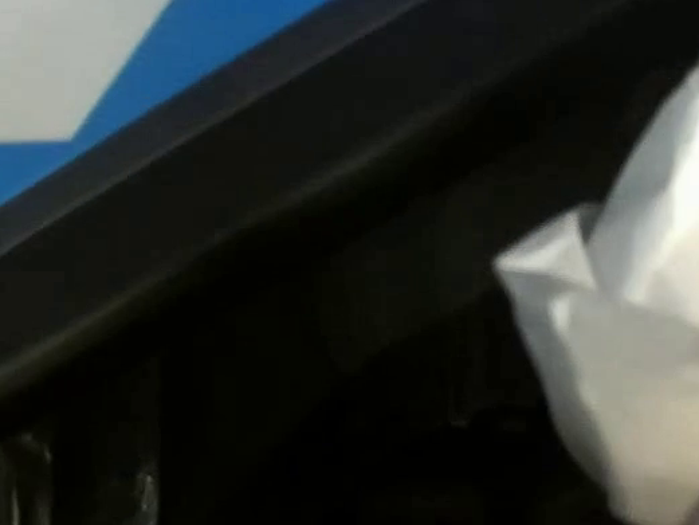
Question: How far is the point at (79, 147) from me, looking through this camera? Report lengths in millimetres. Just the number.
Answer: 150

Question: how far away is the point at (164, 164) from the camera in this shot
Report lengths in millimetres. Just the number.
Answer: 142

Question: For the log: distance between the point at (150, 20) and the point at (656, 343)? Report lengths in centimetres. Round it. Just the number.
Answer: 9

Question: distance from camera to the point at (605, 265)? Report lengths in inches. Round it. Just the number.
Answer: 4

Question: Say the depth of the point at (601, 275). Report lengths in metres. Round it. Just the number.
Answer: 0.11

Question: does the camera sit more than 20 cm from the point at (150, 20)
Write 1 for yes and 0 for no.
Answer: 0

